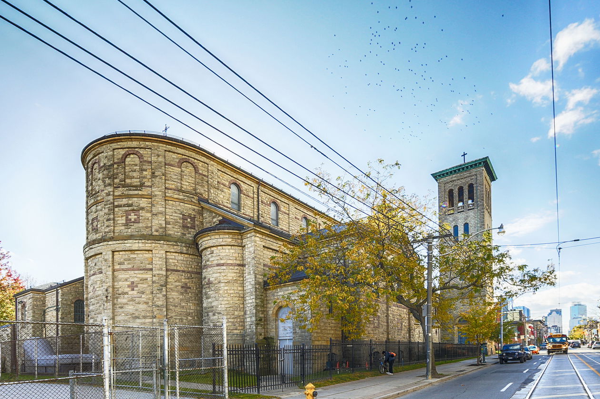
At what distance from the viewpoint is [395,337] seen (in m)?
40.2

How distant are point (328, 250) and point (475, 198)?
42.0 m

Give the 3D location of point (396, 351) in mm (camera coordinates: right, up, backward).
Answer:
(7090, -11211, -33153)

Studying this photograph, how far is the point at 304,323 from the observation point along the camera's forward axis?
25.7 m

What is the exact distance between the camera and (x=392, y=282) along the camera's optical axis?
23.0m

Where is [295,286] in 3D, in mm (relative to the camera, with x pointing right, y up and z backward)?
(-226, -5245, -27304)

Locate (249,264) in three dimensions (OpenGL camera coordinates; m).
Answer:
(-3.19, -4.18, -29.16)

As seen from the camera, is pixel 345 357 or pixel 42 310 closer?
pixel 345 357

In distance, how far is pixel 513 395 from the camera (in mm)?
14321

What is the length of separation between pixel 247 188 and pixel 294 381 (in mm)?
21156

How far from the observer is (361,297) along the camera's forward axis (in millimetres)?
27187

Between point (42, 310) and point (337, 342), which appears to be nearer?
point (337, 342)

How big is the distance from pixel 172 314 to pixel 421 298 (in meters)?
15.7

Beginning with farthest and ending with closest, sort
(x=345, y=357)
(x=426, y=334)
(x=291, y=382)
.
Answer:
(x=345, y=357)
(x=426, y=334)
(x=291, y=382)

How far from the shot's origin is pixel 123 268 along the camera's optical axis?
2926 cm

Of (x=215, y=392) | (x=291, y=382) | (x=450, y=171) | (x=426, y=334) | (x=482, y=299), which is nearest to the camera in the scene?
(x=215, y=392)

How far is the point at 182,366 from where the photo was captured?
27.0 m

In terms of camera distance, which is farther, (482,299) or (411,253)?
(482,299)

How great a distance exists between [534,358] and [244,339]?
108 feet

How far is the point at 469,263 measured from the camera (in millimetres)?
23292

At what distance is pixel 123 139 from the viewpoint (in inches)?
1209

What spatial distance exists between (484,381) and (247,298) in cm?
1474

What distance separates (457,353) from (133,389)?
3742cm
